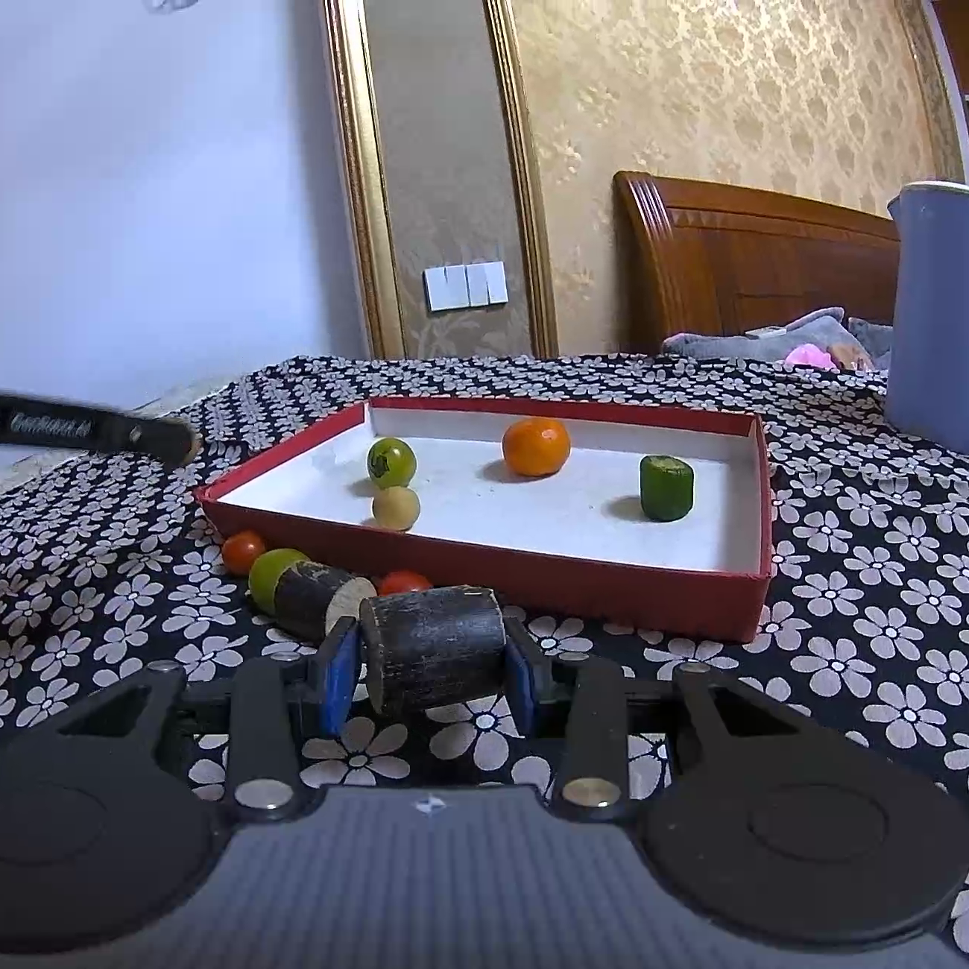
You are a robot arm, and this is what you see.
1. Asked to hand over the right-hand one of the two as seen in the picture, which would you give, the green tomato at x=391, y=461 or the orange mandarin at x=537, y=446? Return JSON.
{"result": "the orange mandarin"}
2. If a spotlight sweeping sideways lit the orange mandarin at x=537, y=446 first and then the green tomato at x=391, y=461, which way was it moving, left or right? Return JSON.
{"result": "left"}
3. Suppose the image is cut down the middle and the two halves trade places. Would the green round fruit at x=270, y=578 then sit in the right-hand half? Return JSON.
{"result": "yes"}
